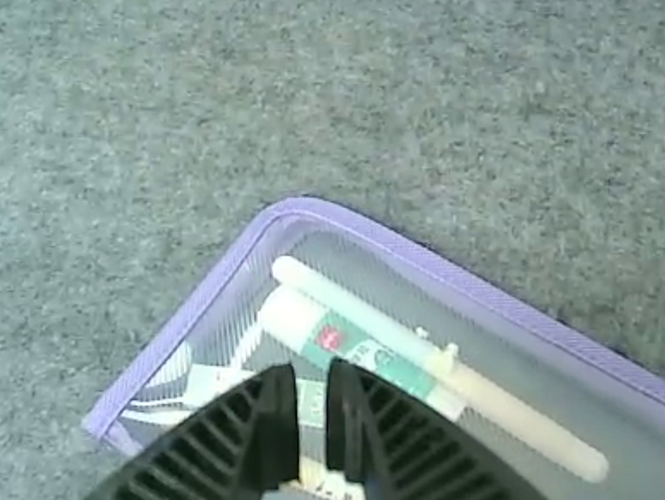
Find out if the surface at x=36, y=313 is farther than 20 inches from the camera No
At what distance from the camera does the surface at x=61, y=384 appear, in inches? Approximately 11.1 inches.
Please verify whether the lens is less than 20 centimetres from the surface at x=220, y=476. Yes
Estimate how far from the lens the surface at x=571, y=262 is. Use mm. Its depth is about 278 millimetres.
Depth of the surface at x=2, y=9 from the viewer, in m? Looks like 0.317 metres.
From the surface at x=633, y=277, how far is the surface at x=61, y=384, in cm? ~20.7 centimetres
